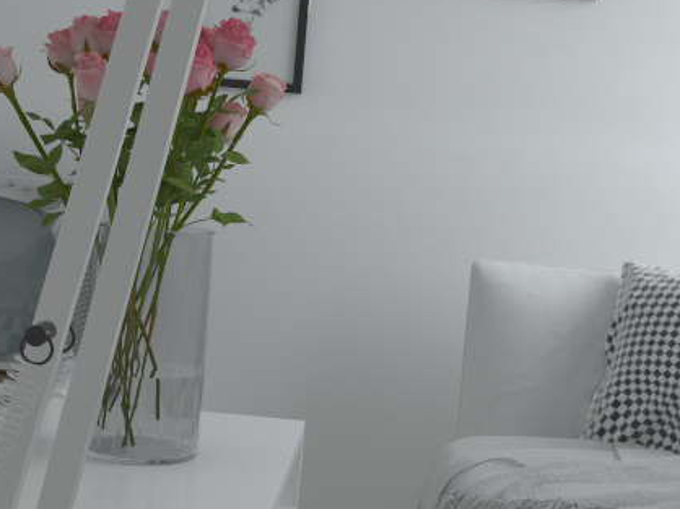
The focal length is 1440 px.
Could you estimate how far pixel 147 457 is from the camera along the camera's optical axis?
189 cm

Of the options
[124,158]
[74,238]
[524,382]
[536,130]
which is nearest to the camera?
[74,238]

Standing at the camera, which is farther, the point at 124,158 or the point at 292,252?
the point at 292,252

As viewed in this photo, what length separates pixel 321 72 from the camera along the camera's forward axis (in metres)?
2.94

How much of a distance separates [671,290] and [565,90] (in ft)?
1.91

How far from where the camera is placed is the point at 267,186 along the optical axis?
296 centimetres

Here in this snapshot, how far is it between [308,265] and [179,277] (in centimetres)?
110

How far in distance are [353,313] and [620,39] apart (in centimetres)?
78

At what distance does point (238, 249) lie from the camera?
9.75ft

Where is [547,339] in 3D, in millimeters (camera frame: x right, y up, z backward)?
(382, -156, -2646)

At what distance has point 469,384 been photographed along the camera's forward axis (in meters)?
2.71

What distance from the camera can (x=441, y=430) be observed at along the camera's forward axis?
2977mm

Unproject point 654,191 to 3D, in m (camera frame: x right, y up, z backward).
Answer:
(0.64, 0.13, -2.93)

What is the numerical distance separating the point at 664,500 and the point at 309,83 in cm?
126

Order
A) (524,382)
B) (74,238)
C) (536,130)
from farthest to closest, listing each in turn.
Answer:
(536,130)
(524,382)
(74,238)

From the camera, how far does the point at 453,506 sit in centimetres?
215

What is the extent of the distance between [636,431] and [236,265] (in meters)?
0.93

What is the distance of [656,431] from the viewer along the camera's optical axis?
8.05ft

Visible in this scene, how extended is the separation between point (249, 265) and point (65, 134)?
1127 mm

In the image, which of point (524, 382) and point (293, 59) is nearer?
point (524, 382)

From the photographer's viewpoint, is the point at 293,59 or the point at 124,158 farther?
the point at 293,59

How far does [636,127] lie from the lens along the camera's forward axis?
292 cm

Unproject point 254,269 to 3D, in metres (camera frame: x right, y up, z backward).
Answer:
(-0.18, -0.03, -2.97)
